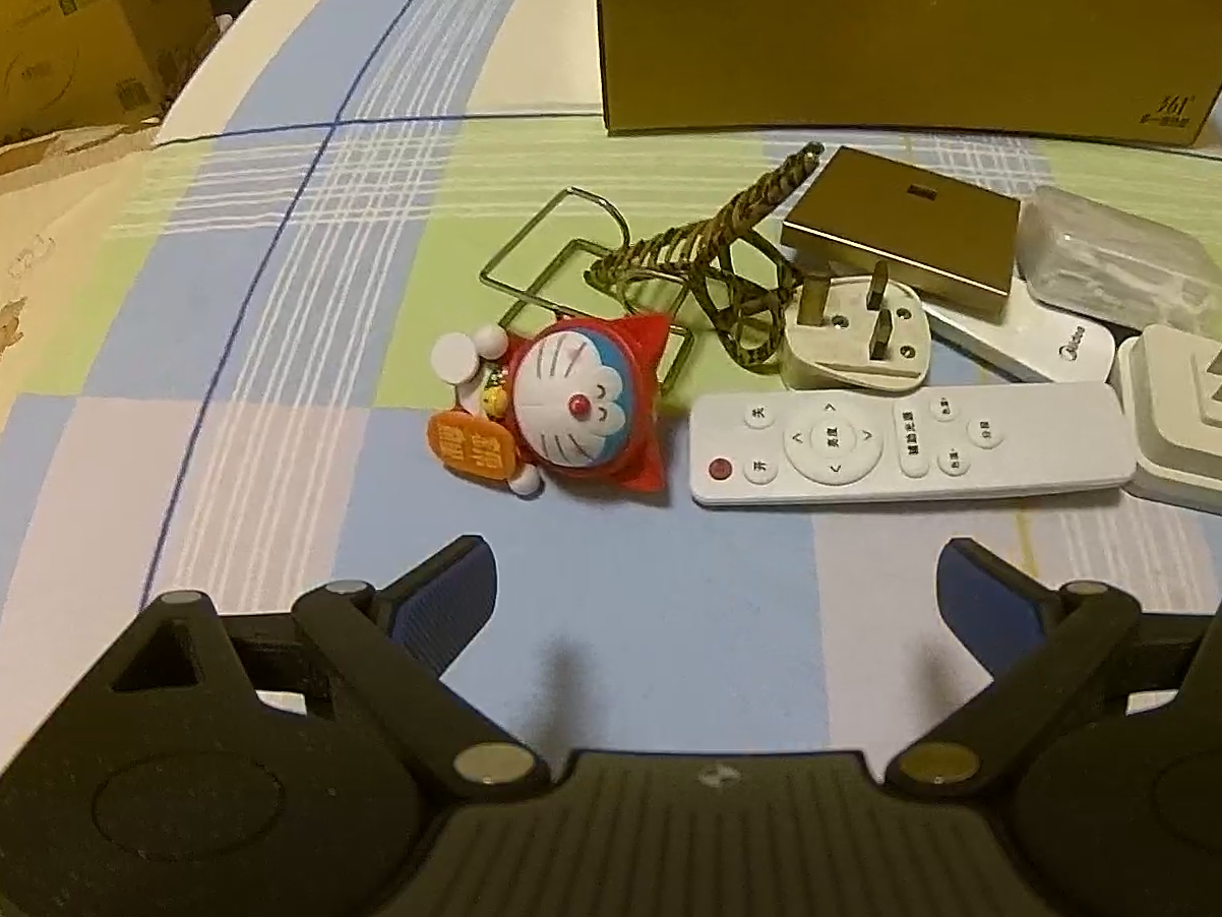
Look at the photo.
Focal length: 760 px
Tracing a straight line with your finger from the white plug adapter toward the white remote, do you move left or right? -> left
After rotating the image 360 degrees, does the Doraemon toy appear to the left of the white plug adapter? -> yes
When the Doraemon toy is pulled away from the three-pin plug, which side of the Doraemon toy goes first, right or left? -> left
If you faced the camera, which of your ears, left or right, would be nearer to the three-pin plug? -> left
